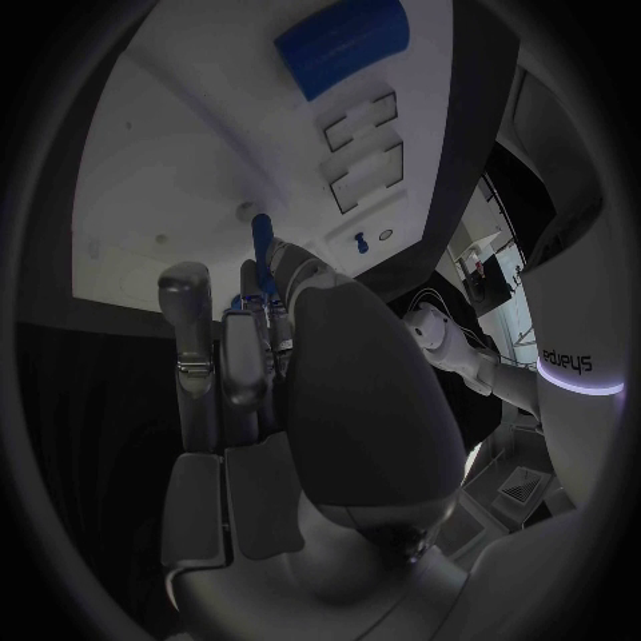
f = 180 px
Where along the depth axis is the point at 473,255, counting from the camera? 126.5 centimeters.
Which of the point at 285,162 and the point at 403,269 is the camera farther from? The point at 403,269.
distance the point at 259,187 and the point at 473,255 About 195.7 centimeters apart.
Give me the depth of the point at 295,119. It's about 9.0 centimeters away.
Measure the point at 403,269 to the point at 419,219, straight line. Close to 19.4 centimeters.
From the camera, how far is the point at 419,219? Estimated at 24.5 centimeters.
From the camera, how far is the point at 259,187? Around 11.4 centimeters.
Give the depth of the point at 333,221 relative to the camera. The depth is 19.3 centimeters.
